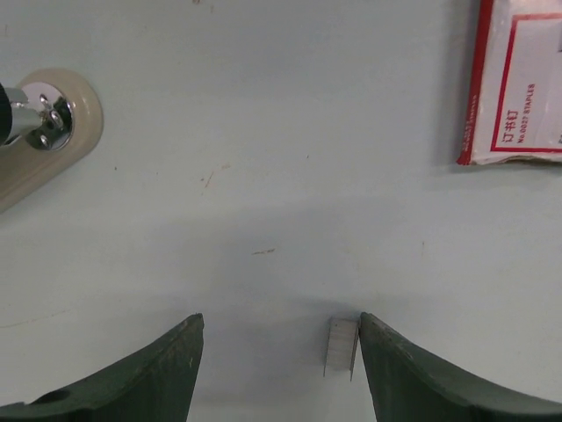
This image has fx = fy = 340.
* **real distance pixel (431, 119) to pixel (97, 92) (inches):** 5
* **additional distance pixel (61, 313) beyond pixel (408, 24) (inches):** 3
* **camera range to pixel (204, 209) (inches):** 6
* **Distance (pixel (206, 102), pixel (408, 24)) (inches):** 3
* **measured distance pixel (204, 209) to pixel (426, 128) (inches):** 4
